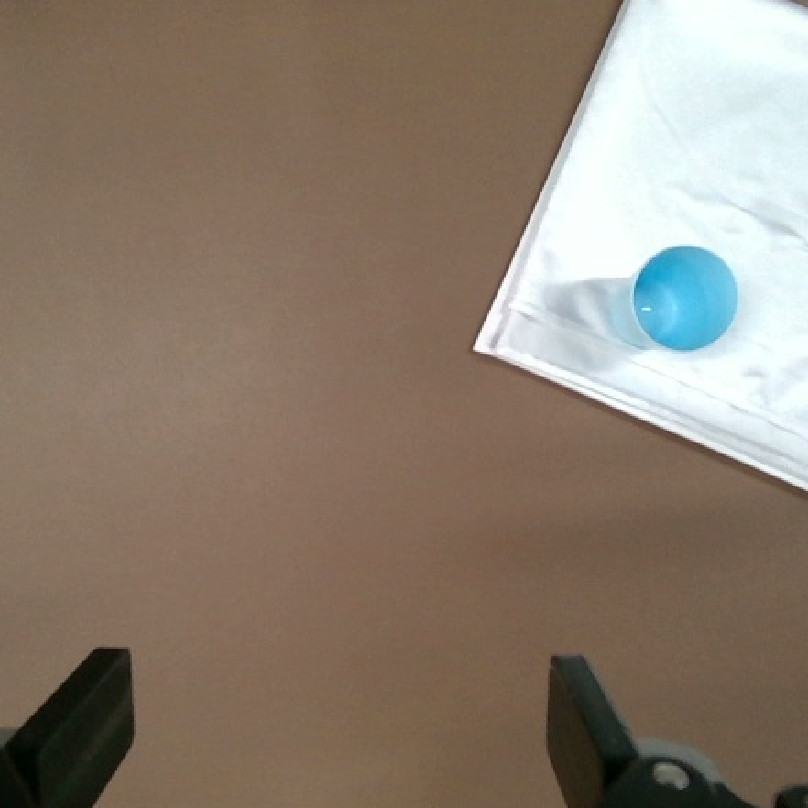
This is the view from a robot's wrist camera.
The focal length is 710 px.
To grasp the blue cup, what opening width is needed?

76 mm

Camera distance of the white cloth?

574 mm

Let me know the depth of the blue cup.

547 mm

